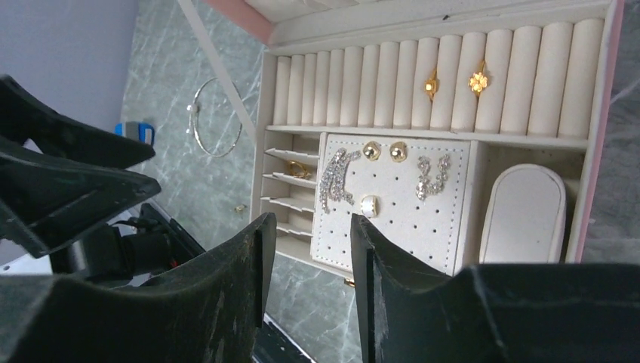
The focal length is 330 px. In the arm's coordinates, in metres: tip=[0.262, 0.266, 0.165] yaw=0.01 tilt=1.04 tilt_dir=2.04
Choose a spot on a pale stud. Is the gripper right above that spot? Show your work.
Pale stud: pixel (368, 206)
Spot straight below the gripper: (392, 209)
Gap right in the image ≈ -0.016 m
Gap up in the image ≈ 0.002 m
Image right, in the arm's axes = (cos(yaw), sin(yaw)) = (cos(0.01), sin(0.01)) = (1.000, 0.010)
Image up, in the arm's axes = (-sin(yaw), cos(yaw)) = (-0.010, 1.000)
Move = gap right × image right + gap up × image up = -0.016 × (1.000, 0.010) + 0.002 × (-0.010, 1.000) = (-0.016, 0.002) m
New position = tip + move = (0.262, 0.266) + (-0.016, 0.002) = (0.246, 0.268) m
Length of the move = √((-0.016)² + 0.002²) = 0.016 m
Lined up (within 0.02 m)? 0.016 < 0.02, so yes
